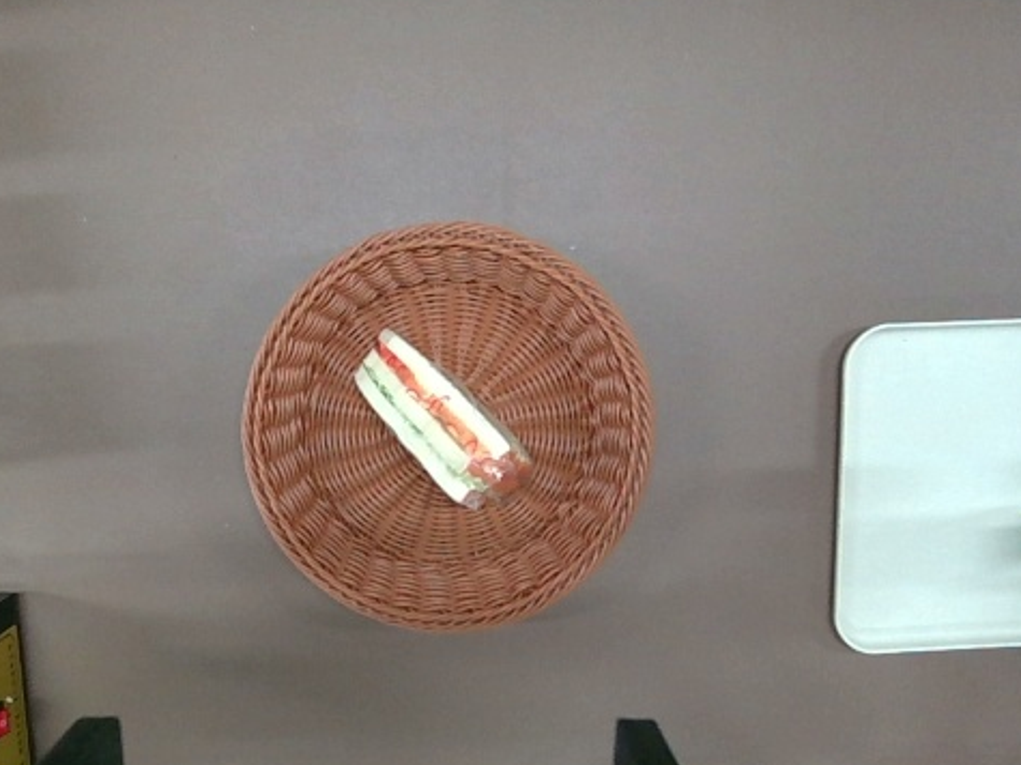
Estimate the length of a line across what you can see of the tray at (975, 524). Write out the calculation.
Physical size: about 26.1 cm
Opposite edges: (975, 321), (975, 647)
Size in the image = 647 - 321 = 326 px
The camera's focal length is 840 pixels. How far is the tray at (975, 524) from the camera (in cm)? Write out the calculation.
Distance from the camera = focal length * physical size / size in the image = 840 * 26.1 / 326 = 67.3 cm
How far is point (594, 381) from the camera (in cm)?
59.5
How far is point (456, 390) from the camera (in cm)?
56.1
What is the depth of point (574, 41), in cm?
59.3
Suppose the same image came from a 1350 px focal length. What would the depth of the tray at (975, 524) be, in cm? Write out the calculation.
Distance from the camera = focal length * physical size / size in the image = 1350 * 26.1 / 326 = 108.1 cm
